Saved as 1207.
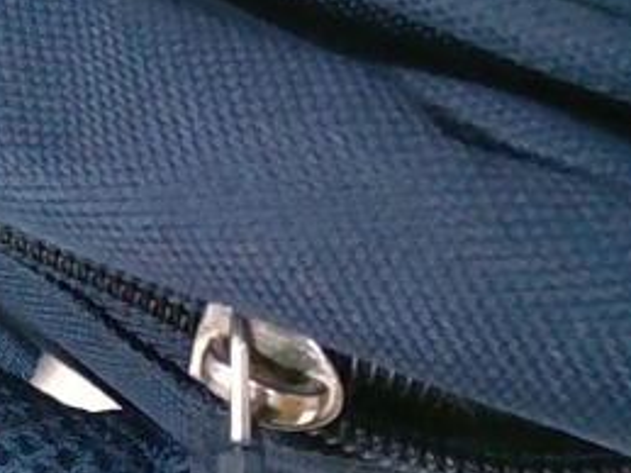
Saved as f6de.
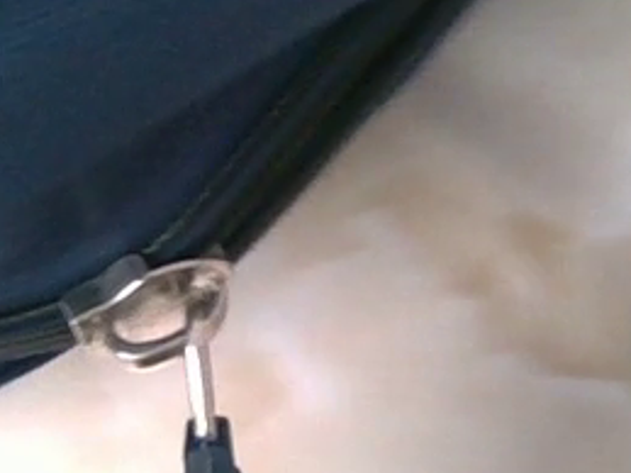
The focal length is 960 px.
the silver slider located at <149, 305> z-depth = 14.4 centimeters
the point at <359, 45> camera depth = 14.7 centimeters
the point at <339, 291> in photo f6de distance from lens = 15.2 centimeters
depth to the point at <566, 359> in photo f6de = 14.6 centimeters
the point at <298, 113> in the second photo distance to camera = 14.6 centimeters
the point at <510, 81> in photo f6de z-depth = 15.5 centimeters
